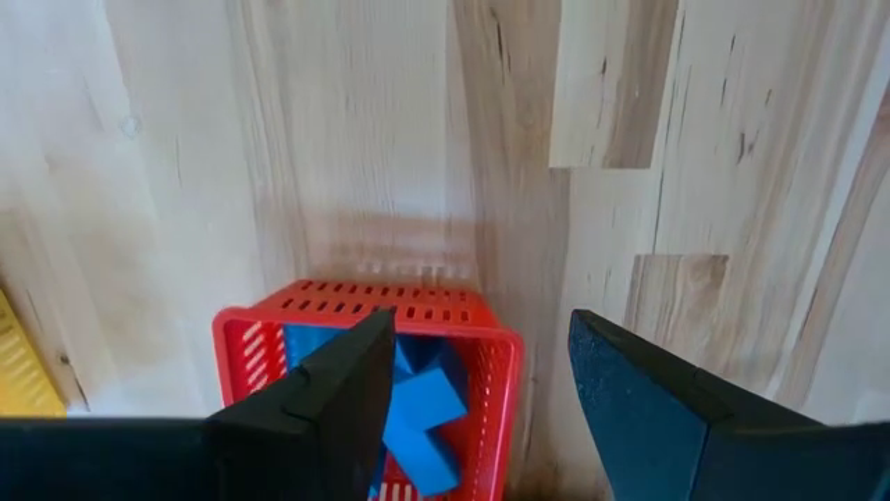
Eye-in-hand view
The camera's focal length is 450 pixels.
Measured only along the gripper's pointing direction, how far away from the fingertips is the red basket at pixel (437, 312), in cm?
7.2 cm

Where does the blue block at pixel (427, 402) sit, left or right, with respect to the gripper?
left

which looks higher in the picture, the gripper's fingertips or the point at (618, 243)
the point at (618, 243)

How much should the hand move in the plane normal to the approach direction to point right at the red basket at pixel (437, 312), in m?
left by 0.015 m, then down by 0.031 m

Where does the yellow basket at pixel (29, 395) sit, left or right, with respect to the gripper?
left

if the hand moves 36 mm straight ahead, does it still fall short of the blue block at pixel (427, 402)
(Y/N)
Y

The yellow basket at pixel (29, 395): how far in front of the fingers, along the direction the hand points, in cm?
9.4 cm

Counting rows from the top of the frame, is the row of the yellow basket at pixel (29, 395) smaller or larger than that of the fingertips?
larger

